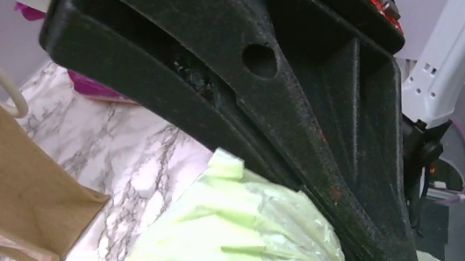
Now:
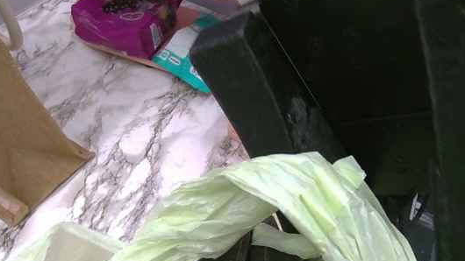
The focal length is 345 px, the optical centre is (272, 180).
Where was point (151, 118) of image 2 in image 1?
[156, 153]
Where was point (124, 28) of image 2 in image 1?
hidden
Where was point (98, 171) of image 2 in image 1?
[116, 211]
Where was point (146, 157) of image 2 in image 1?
[157, 189]
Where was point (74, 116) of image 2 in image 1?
[86, 165]
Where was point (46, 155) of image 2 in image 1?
[67, 205]
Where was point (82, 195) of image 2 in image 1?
[105, 236]
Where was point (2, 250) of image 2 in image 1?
out of view
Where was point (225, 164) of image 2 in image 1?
hidden
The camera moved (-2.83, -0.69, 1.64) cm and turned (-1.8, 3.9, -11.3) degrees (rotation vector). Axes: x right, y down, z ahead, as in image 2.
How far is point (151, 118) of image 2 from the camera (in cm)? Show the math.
Same point in image 1: (156, 153)
Lens distortion: small
Corrected for the turn = (156, 153) rotated by (1.8, -3.9, 11.3) degrees = (138, 116)
Parallax in x = 138 − 151 = -13 px
Pixels from centre = 138 − 272 = -134 px
Depth = (focal length × move right − pixels from centre × move ahead) / parallax = (345 × (-2.83) − (-134) × 1.64) / (-13) = (-976.35 − (-219.76)) / (-13) = -756.59 / (-13) = 58.2 cm
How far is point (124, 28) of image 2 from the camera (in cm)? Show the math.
Same point in image 1: hidden, so can't triangulate
Depth by eye ≈ 56.2 cm
